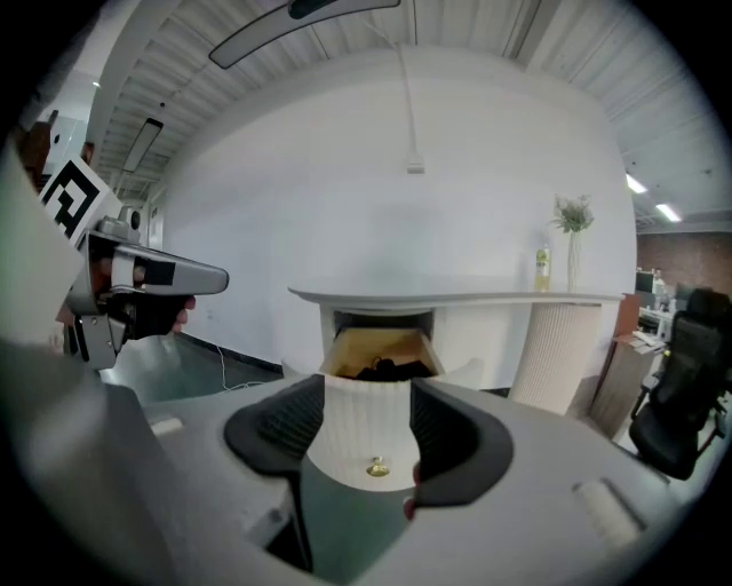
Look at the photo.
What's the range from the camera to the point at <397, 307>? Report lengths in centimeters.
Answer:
28.3 centimeters
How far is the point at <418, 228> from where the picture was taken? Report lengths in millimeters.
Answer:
824 millimeters
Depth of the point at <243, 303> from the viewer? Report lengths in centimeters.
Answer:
115.6 centimeters
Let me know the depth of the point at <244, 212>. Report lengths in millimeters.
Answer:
1035 millimeters
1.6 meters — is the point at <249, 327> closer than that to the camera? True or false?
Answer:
true
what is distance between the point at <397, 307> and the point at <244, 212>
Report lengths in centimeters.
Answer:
134.9 centimeters
